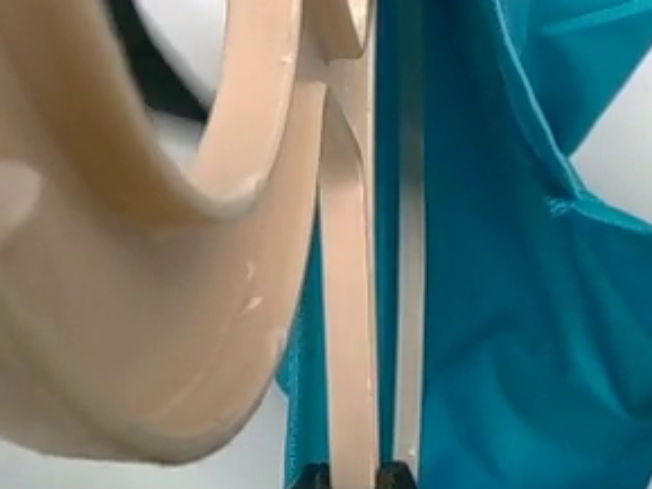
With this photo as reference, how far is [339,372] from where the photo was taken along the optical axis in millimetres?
131

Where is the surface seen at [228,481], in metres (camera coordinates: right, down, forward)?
(-0.054, 0.132, 0.491)

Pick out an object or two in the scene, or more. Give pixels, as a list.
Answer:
- wooden hanger [118,249]

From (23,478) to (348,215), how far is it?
1.450ft

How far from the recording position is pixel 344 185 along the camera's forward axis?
0.447 ft

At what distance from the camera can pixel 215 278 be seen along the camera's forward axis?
9.4cm

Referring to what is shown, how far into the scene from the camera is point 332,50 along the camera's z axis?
0.433 feet

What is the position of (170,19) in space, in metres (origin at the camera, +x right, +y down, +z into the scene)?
(-0.106, -0.154, 0.651)

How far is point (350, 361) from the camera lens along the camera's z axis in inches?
5.18

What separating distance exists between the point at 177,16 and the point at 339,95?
0.544 meters

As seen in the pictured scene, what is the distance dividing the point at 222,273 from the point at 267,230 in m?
0.014

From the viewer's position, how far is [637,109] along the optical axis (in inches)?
21.71

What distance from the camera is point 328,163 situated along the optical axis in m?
0.136

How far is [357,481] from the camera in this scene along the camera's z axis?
0.126 meters
